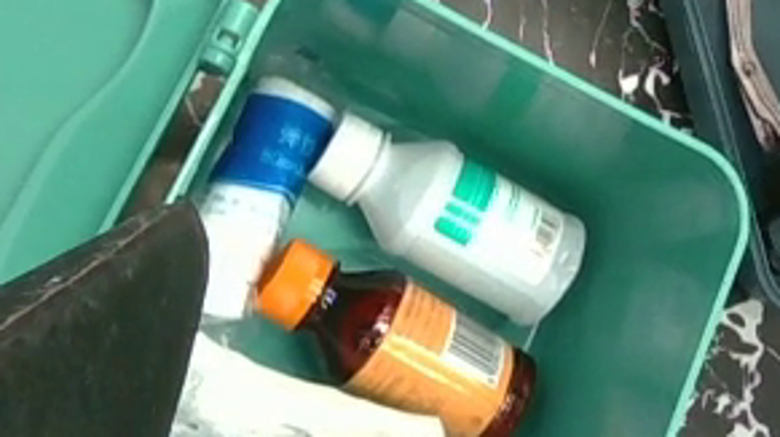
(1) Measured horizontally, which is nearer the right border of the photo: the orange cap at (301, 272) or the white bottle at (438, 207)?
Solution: The white bottle
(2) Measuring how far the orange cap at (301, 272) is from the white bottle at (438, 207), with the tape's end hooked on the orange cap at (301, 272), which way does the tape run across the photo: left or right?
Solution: Right
